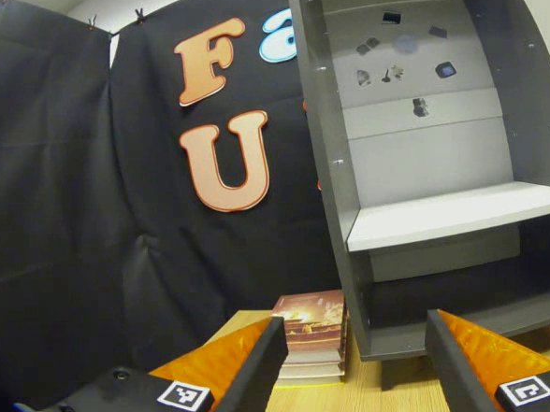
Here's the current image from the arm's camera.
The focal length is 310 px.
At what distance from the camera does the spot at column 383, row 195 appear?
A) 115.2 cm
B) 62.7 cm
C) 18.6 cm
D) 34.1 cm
B
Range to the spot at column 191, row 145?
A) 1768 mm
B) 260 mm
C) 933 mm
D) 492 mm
C
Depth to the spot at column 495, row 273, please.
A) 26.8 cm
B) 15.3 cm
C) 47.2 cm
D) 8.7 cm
C
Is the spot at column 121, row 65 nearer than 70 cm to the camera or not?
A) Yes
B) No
B
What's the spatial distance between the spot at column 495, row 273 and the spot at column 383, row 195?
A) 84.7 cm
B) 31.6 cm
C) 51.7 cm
B
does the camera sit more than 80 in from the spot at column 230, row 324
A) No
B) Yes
A
